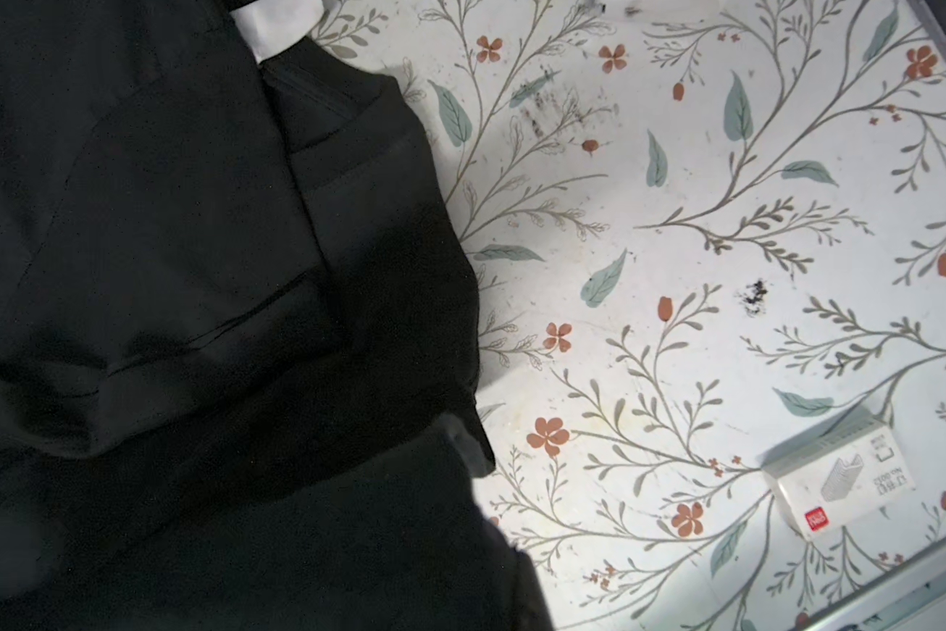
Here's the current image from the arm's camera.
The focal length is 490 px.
Out of the small white box at <840, 479> and the folded cloth at <134, 327>, which is closer to where the gripper's fingertips are?
1. the small white box
2. the folded cloth
1.
Is the white neck label on the right-hand or left-hand side of the small white box at <840, 479> in this picture?
1. left
2. right
1.
